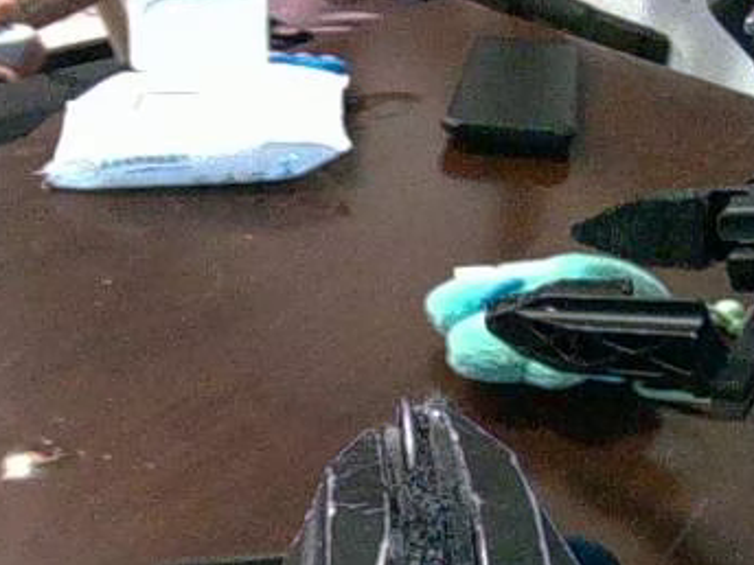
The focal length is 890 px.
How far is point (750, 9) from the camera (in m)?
0.223
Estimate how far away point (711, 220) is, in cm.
29.6
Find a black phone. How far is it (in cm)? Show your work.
Pixel: (516, 93)
Opposite edges: (456, 89), (578, 102)
Apparent size = √((578 - 456)² + (102 - 89)²) = 123 px
Actual size ≈ 7.3 cm
Distance from the camera = focal length × actual size / apparent size = 890 × 7.3 / 123 = 52.8 cm
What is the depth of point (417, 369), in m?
0.364
